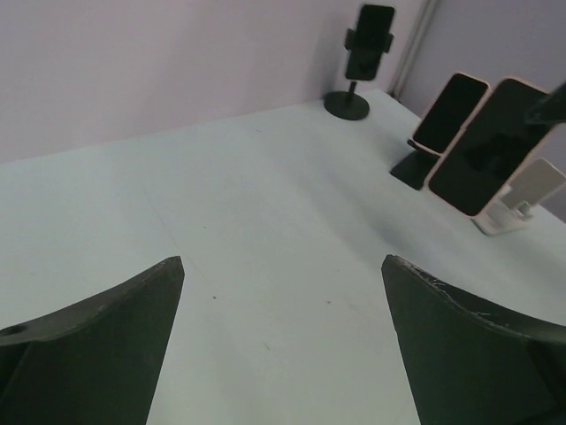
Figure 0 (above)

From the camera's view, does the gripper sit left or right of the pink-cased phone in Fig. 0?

left

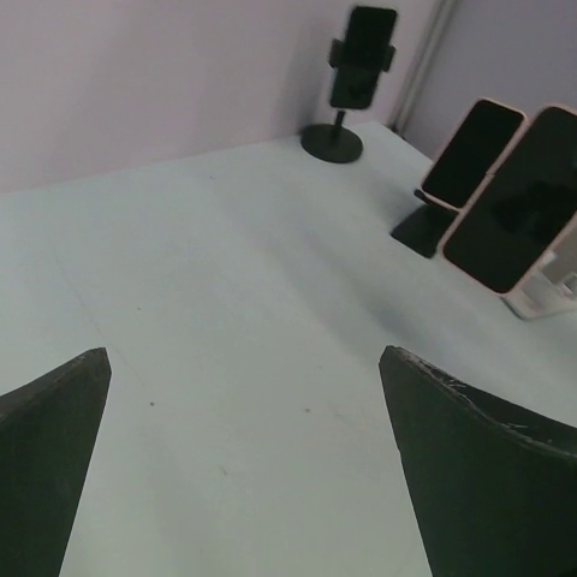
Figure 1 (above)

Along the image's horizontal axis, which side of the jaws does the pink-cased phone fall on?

right

